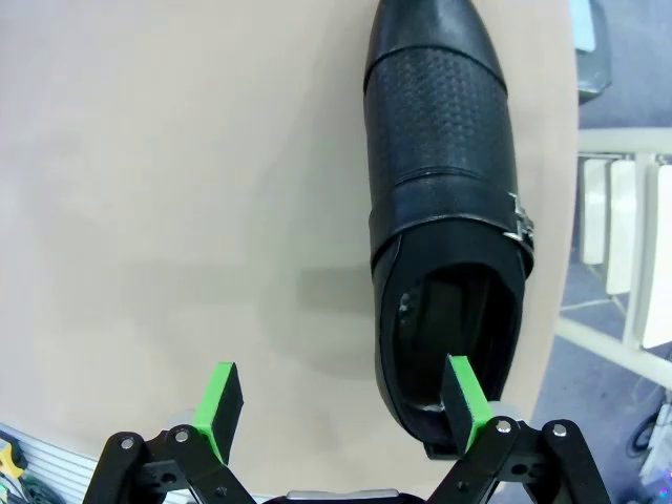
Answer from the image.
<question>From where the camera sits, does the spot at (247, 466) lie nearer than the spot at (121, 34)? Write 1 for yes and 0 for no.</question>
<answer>0</answer>
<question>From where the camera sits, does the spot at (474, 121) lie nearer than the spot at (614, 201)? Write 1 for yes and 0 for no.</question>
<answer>1</answer>
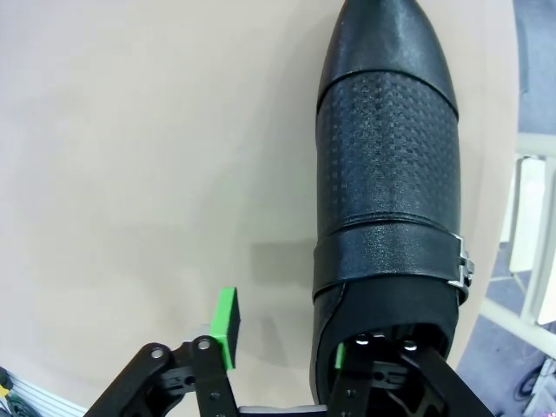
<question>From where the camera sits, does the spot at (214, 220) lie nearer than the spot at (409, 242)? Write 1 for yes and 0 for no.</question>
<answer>0</answer>
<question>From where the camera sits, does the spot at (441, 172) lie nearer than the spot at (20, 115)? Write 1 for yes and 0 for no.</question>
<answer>1</answer>
